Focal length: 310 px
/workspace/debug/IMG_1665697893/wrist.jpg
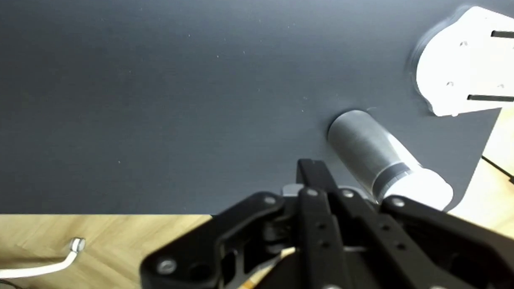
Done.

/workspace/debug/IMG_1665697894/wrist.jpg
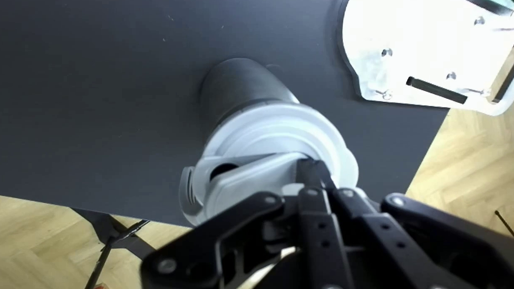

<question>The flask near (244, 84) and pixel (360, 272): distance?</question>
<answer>Around 17.9 cm.</answer>
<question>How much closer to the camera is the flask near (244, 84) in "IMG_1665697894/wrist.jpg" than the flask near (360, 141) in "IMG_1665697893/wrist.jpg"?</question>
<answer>24.7 cm.</answer>
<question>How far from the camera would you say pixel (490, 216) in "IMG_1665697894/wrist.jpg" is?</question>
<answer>Around 158.1 cm.</answer>
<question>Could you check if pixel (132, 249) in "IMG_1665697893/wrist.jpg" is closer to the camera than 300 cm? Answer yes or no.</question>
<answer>Yes.</answer>
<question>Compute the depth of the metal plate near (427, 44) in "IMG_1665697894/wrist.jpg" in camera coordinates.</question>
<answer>Around 38.6 cm.</answer>
